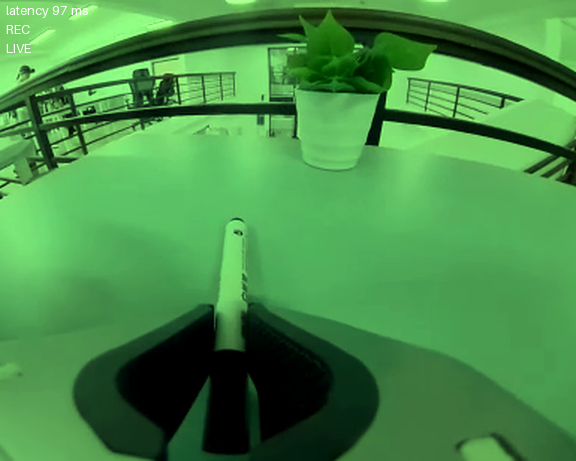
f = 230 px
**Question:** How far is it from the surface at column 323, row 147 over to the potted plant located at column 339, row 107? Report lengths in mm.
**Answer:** Approx. 56 millimeters.

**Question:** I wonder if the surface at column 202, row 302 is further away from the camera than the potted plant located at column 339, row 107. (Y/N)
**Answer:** N.

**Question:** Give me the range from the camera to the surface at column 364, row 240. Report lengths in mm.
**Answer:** Approx. 190 millimeters.

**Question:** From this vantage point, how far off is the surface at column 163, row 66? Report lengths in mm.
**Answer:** Approx. 3907 millimeters.

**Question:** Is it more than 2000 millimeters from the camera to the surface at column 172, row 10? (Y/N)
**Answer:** Y.

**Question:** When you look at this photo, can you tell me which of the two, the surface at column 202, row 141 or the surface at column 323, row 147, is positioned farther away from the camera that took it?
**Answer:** The surface at column 202, row 141.

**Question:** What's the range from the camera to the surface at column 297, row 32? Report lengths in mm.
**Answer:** Approx. 403 millimeters.

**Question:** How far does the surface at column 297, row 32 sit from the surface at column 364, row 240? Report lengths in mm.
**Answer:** Approx. 495 millimeters.

